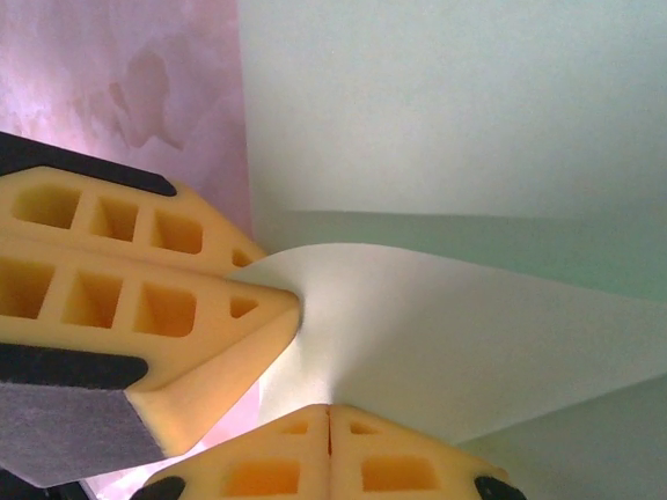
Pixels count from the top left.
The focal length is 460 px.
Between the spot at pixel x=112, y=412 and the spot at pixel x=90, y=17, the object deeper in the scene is the spot at pixel x=90, y=17.
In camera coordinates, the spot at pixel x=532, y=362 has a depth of 6.8 centimeters.
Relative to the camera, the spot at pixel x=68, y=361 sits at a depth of 6.7 centimeters.
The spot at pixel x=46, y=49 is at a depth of 17.8 centimeters.
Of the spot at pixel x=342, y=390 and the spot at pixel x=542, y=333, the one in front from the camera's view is the spot at pixel x=542, y=333.
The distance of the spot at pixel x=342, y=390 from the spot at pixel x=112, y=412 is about 4.3 centimeters.
